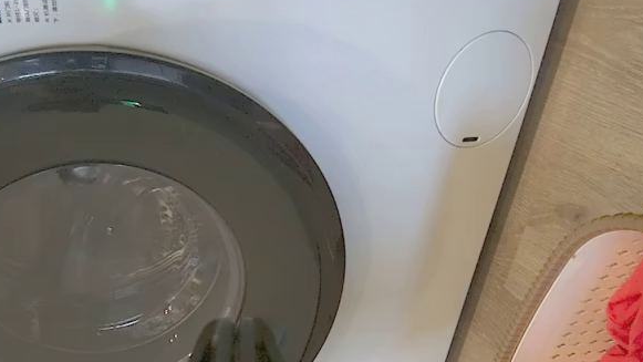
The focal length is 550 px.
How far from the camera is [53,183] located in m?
0.47

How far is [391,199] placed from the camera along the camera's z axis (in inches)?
23.79

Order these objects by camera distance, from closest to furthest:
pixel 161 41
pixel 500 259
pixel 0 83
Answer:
pixel 0 83 < pixel 161 41 < pixel 500 259

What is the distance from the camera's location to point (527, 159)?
0.67m

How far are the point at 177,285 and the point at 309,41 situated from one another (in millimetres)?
281

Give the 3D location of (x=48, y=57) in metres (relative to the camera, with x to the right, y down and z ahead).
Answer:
(-0.201, -0.093, 0.387)

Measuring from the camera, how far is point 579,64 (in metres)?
0.61

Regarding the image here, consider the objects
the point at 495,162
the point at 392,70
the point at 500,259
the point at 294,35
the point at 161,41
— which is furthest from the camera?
the point at 500,259

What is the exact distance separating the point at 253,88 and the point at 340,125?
0.318 ft

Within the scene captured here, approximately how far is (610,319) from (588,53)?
0.874ft

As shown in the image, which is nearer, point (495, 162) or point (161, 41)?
point (161, 41)

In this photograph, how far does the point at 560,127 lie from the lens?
24.71 inches

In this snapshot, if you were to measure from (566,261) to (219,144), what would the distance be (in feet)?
0.92

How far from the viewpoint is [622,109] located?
56.4 centimetres

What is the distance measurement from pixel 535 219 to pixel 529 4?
0.758ft

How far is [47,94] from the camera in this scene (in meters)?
0.39

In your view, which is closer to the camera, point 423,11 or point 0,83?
point 0,83

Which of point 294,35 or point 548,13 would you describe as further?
point 548,13

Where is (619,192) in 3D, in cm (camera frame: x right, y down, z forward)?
(27.7, 1.3, 56.6)

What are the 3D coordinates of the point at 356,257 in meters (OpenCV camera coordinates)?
(0.038, 0.086, 0.620)

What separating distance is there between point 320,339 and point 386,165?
20.7cm

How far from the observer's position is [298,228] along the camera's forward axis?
53.5 centimetres

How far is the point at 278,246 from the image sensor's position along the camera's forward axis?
54.3 cm
